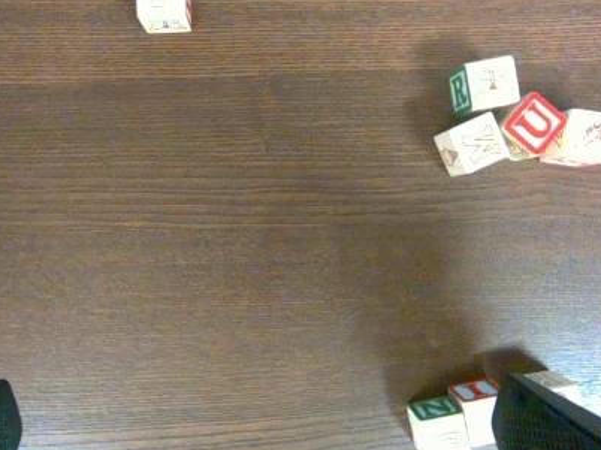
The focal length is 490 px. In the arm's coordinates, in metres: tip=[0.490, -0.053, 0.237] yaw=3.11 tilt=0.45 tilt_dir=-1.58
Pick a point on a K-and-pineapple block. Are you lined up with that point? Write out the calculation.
K-and-pineapple block: at (483, 81)
Spot straight below the gripper: (261, 278)
Gap right in the image ≈ 0.137 m
Gap up in the image ≈ 0.127 m
Image right, in the arm's axes = (cos(yaw), sin(yaw)) = (cos(3.11), sin(3.11)) = (-1.000, 0.032)
Image up, in the arm's axes = (-sin(yaw), cos(yaw)) = (-0.032, -1.000)
Move = gap right × image right + gap up × image up = 0.137 × (-1.000, 0.032) + 0.127 × (-0.032, -1.000) = (-0.141, -0.123) m
Goal = tip + move = (0.490, -0.053) + (-0.141, -0.123) = (0.349, -0.176) m
Length of the move = √((-0.141)² + (-0.123)²) = 0.187 m
Lined up (within 0.02 m)? 0.187 ≥ 0.02, so no
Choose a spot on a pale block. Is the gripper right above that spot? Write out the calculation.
Pale block: at (435, 419)
Spot straight below the gripper: (261, 278)
Gap right in the image ≈ 0.113 m
Gap up in the image ≈ -0.087 m
Image right, in the arm's axes = (cos(yaw), sin(yaw)) = (cos(3.11), sin(3.11)) = (-1.000, 0.032)
Image up, in the arm's axes = (-sin(yaw), cos(yaw)) = (-0.032, -1.000)
Move = gap right × image right + gap up × image up = 0.113 × (-1.000, 0.032) + (-0.087) × (-0.032, -1.000) = (-0.110, 0.091) m
Goal = tip + move = (0.490, -0.053) + (-0.110, 0.091) = (0.380, 0.038) m
Length of the move = √((-0.110)² + 0.091²) = 0.143 m
Lined up (within 0.02 m)? 0.143 ≥ 0.02, so no
